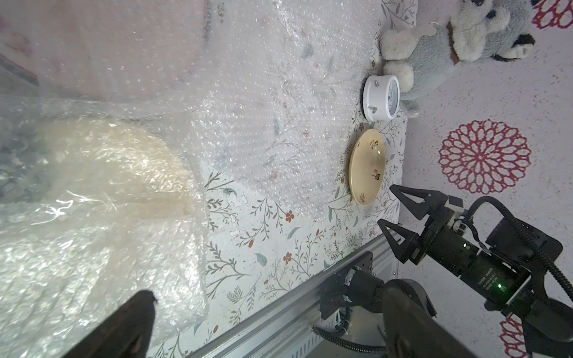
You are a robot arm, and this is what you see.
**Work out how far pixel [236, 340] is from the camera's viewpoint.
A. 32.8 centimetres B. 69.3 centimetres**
A.

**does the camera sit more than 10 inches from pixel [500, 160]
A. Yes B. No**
A.

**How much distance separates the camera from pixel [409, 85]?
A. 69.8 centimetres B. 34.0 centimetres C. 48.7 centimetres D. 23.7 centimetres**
C.

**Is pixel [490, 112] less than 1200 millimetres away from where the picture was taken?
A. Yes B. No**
A.

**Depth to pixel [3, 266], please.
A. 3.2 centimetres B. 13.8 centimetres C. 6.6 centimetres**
B.

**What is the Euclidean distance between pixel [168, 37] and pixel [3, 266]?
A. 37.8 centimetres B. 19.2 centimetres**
B.

